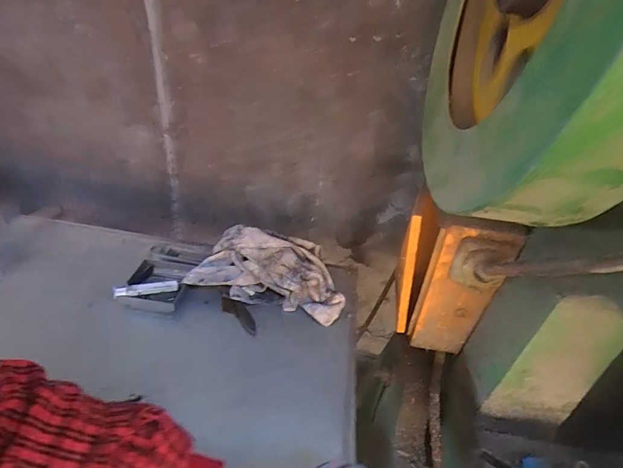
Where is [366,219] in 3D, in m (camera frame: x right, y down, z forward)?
(0.217, -0.056, 1.406)

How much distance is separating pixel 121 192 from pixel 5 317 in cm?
113.7

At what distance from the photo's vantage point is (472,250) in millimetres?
561

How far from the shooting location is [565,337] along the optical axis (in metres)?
0.475

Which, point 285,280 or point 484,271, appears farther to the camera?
point 285,280

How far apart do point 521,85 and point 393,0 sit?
0.830 metres

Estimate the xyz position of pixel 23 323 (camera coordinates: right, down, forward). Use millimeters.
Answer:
(-475, 147, 589)

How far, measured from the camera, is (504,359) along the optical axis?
1.766 feet

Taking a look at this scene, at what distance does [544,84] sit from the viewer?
0.290 meters

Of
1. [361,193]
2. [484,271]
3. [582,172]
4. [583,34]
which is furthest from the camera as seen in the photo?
[361,193]

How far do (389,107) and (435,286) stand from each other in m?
0.760

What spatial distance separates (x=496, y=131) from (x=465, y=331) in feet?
1.387

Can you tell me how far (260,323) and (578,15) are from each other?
1.938 feet

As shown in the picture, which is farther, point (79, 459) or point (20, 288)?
point (20, 288)

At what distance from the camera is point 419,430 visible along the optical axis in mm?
773

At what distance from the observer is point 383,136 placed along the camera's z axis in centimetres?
123.2

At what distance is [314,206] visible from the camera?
4.640 feet

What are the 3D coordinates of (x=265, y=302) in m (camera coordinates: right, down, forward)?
(-0.087, 0.130, 0.682)

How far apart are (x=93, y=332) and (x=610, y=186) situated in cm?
71.5

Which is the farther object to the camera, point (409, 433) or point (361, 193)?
point (361, 193)

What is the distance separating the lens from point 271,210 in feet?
4.821

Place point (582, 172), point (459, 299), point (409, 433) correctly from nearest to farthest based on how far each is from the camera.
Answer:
point (582, 172), point (459, 299), point (409, 433)

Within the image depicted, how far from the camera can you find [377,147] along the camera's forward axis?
1.260 meters
